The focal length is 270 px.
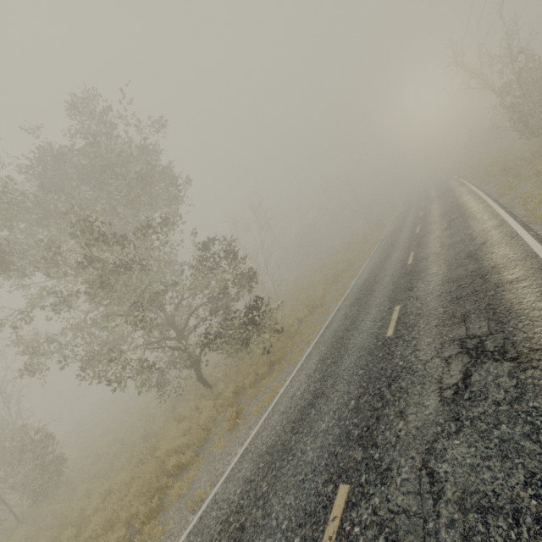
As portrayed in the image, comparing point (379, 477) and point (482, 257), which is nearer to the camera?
point (379, 477)

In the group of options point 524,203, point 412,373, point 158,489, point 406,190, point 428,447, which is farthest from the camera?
point 406,190

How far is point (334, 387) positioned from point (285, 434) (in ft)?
5.16

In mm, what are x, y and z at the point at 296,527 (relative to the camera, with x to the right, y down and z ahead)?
(376, 3733, 3949)

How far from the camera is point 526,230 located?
8.23 metres

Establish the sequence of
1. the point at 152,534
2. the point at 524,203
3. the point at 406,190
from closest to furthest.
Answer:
the point at 152,534 < the point at 524,203 < the point at 406,190

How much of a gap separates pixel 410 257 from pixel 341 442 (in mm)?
10209

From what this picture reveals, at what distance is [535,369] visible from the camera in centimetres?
393

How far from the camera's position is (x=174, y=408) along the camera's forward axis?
14945 mm

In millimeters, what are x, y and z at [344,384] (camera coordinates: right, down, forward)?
(1765, 2745, 6531)

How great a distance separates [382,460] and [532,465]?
5.82 ft

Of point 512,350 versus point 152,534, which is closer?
point 512,350

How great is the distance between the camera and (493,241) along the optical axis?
880 cm

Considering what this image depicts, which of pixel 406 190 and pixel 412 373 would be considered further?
pixel 406 190

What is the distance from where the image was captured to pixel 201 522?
5449 mm

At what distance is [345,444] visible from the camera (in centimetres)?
480

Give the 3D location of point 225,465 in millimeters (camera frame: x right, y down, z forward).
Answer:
(-1187, 5093, 7102)

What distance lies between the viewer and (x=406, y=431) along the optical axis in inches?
168

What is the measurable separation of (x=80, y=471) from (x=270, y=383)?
43.6 ft

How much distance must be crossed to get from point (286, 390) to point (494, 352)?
5.55 m

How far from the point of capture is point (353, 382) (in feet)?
20.9

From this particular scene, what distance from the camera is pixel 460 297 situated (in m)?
6.88

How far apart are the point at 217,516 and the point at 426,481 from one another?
4.13 metres
